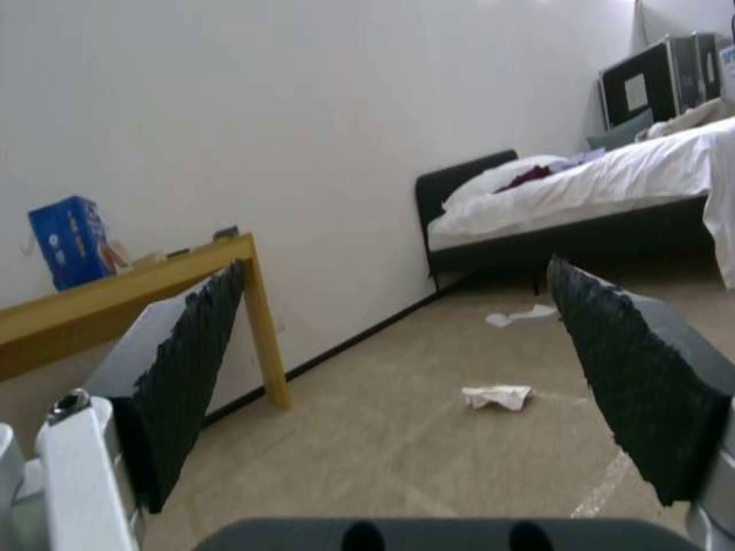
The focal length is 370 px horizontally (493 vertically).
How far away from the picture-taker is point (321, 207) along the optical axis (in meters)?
2.716

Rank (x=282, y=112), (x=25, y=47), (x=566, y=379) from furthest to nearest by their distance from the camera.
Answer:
1. (x=282, y=112)
2. (x=25, y=47)
3. (x=566, y=379)

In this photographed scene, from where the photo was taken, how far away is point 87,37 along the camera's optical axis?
2020 millimetres

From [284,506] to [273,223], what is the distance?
5.115 feet

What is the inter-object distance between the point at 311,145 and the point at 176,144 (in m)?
0.884

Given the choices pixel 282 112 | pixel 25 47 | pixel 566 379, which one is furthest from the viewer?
pixel 282 112

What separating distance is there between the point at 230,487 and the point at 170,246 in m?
1.200

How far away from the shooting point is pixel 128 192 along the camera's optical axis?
209.2cm

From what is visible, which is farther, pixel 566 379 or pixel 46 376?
pixel 46 376

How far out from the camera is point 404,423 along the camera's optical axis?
1.507 metres

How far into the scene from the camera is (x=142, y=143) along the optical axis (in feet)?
7.002

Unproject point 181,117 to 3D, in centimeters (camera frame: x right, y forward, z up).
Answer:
(-113.3, 225.3, 71.3)

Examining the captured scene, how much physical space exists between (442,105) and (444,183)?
0.563m

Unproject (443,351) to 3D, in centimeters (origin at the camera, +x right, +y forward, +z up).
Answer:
(41.6, 207.1, -32.2)

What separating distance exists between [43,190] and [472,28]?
3.539m

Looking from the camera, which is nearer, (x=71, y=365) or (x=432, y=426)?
(x=432, y=426)

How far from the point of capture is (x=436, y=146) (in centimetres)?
333.4

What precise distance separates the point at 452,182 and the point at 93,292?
2691 mm

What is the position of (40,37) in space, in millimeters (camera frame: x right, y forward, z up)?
(-1688, 1913, 912)

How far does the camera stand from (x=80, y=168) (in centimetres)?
197.7

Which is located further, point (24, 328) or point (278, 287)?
point (278, 287)

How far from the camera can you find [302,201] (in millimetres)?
2649

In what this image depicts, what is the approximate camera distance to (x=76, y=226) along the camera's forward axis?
1676 mm
